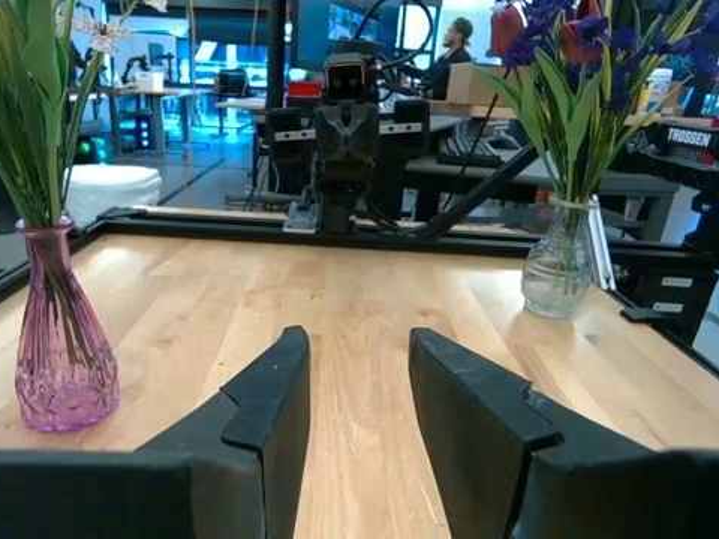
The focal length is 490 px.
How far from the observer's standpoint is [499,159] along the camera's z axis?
1.150 m

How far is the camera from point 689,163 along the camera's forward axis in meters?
0.797

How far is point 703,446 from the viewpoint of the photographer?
1.248 feet

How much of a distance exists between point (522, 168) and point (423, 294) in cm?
26.5

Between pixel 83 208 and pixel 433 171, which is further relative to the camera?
pixel 83 208

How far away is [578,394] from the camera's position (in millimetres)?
429

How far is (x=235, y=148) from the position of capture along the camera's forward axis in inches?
200.56

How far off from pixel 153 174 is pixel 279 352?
251.9 cm

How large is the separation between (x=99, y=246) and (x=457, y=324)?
50.8 cm

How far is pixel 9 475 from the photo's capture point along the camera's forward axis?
1.30 inches

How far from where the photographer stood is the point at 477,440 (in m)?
0.075

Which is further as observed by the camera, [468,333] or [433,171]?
[433,171]

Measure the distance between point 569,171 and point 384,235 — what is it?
11.95 inches

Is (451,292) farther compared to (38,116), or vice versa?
(451,292)

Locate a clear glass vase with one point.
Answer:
[562,262]

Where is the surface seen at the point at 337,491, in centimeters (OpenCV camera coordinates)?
(-1.4, 13.8, 29.9)

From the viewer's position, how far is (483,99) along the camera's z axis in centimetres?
236.5

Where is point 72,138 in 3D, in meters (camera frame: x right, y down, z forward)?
(-0.187, -0.086, 0.301)
